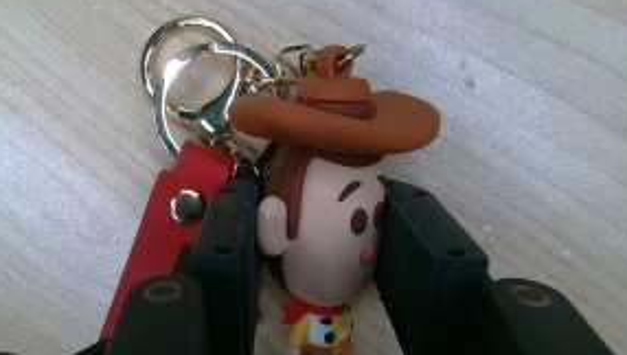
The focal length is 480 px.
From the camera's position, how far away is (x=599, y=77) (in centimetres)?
11.8

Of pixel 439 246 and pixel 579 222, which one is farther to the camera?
pixel 579 222

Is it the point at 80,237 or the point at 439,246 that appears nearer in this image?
the point at 439,246

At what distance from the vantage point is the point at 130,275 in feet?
0.287

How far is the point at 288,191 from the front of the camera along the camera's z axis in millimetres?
82

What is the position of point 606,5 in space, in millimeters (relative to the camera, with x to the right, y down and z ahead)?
(68, -40, 118)

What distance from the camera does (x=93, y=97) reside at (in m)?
0.108

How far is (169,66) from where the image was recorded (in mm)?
110

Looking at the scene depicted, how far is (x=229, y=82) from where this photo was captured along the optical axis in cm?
11.1

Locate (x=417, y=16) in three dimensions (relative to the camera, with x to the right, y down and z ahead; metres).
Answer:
(0.024, -0.037, 0.114)

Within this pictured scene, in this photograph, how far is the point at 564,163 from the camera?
118 mm

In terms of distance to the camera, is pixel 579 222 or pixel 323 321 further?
pixel 579 222

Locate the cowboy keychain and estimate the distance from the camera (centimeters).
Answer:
[321, 202], 8.1 centimeters

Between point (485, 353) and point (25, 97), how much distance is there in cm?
10.9

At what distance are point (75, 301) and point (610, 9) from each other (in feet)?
0.472

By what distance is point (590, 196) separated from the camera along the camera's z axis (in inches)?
4.67

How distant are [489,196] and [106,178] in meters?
0.091

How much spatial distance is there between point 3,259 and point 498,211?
0.389 feet
